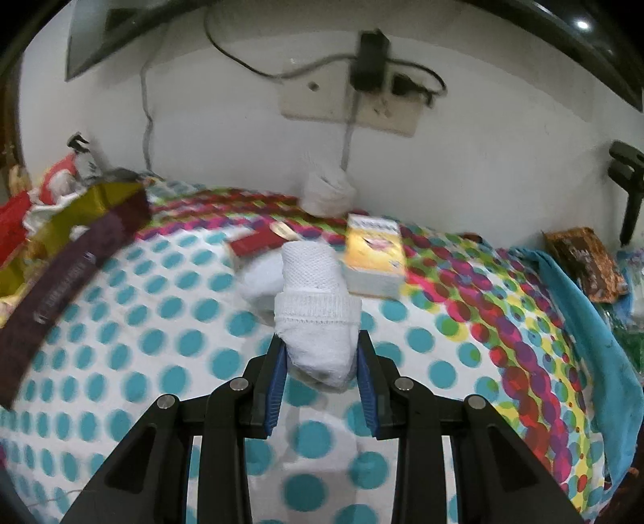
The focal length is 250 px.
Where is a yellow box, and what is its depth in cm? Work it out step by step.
Pixel: (374, 250)
Edges: (343, 252), (406, 261)
Apparent span = √((406 - 343)² + (261 - 252)²) = 64 px
Physical span ≈ 5.5 cm
Distance = focal length × physical span / apparent span = 250 × 5.5 / 64 = 21.5 cm
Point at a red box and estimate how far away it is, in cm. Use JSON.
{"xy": [258, 242], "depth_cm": 20.9}
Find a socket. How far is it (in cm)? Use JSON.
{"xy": [325, 100], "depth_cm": 24.8}
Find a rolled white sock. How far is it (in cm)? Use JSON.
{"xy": [314, 315], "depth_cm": 10.8}
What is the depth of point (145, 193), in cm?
25.1
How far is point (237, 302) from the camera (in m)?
0.194
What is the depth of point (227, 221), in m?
0.286
